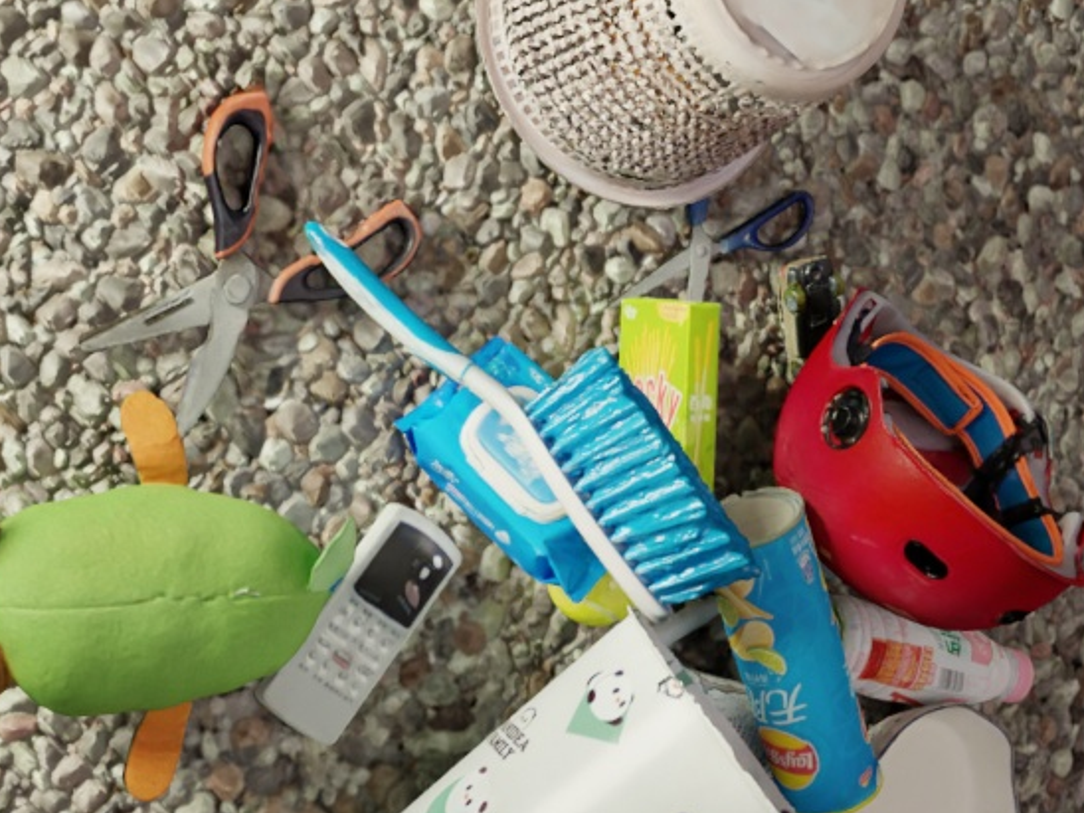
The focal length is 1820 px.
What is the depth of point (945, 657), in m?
1.257
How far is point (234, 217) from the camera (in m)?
1.038
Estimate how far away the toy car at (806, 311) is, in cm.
122.6
